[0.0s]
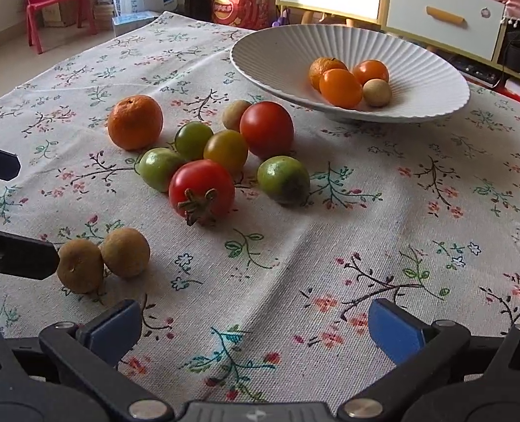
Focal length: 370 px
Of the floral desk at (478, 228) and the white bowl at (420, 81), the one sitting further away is the white bowl.
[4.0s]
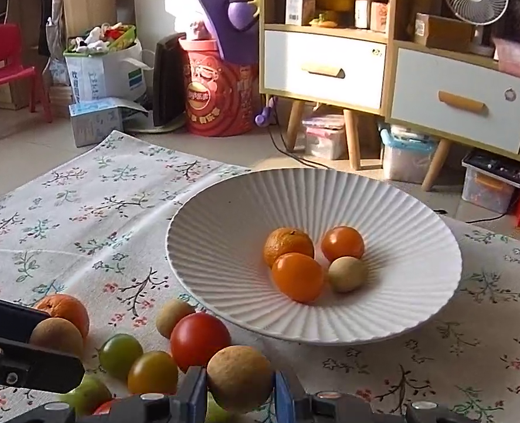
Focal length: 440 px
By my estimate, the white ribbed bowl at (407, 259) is three hundred five millimetres from the camera.
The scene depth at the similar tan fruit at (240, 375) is one hundred thirty-one millimetres.
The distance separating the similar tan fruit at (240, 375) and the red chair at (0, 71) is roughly two thousand one hundred five millimetres.
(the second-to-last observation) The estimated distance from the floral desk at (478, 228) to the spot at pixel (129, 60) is three hundred ninety-three millimetres.
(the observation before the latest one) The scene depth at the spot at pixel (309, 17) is one thousand one hundred sixty-three millimetres.
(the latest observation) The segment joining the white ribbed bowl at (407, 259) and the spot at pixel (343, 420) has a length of two hundred forty-one millimetres.
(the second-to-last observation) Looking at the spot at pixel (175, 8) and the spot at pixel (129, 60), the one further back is the spot at pixel (175, 8).
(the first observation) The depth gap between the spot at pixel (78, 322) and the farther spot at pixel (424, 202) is fifty-nine millimetres.
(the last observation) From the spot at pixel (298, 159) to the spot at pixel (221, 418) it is one thousand one hundred fifty-seven millimetres.
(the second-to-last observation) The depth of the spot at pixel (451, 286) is one hundred sixty-eight millimetres.
